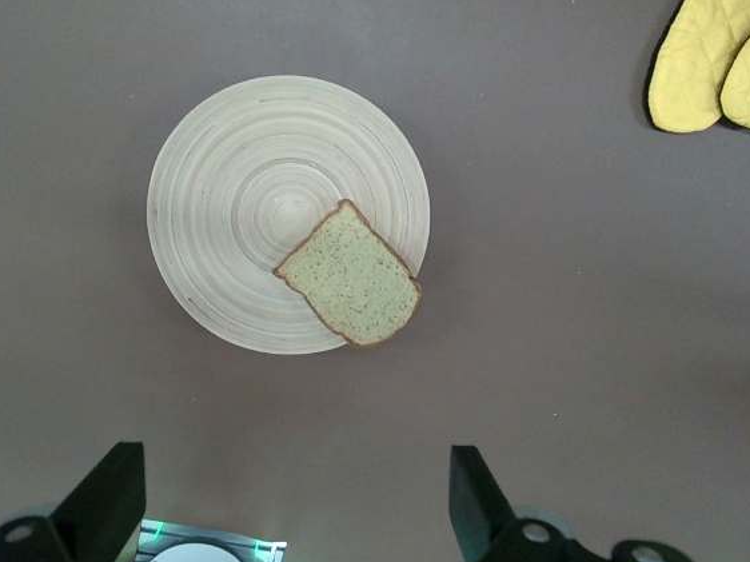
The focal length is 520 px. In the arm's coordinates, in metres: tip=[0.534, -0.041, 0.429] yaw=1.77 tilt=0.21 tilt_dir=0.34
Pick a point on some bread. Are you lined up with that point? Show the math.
Bread: pixel (347, 272)
Spot straight below the gripper: (310, 203)
Offset right in the image ≈ 0.039 m
Offset up in the image ≈ -0.071 m
Image right, in the arm's axes = (cos(yaw), sin(yaw)) = (cos(1.77), sin(1.77)) = (-0.198, 0.980)
Image up, in the arm's axes = (-sin(yaw), cos(yaw)) = (-0.980, -0.198)
Move = offset right × image right + offset up × image up = 0.039 × (-0.198, 0.980) + (-0.071) × (-0.980, -0.198) = (0.062, 0.052) m
Goal = tip + move = (0.534, -0.041) + (0.062, 0.052) = (0.596, 0.011) m
Distance to move = √(0.062² + 0.052²) = 0.081 m
Lined up (within 0.02 m)? 0.081 ≥ 0.02, so no
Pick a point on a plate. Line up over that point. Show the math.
Plate: pixel (250, 172)
Spot straight below the gripper: (310, 203)
Offset right in the image ≈ -0.063 m
Offset up in the image ≈ 0.034 m
Image right, in the arm's axes = (cos(yaw), sin(yaw)) = (cos(1.77), sin(1.77)) = (-0.198, 0.980)
Image up, in the arm's axes = (-sin(yaw), cos(yaw)) = (-0.980, -0.198)
Move = offset right × image right + offset up × image up = -0.063 × (-0.198, 0.980) + 0.034 × (-0.980, -0.198) = (-0.021, -0.068) m
Goal = tip + move = (0.534, -0.041) + (-0.021, -0.068) = (0.513, -0.109) m
Distance to move = √((-0.021)² + (-0.068)²) = 0.071 m
Lined up before moving (within 0.02 m)? 0.071 ≥ 0.02, so no
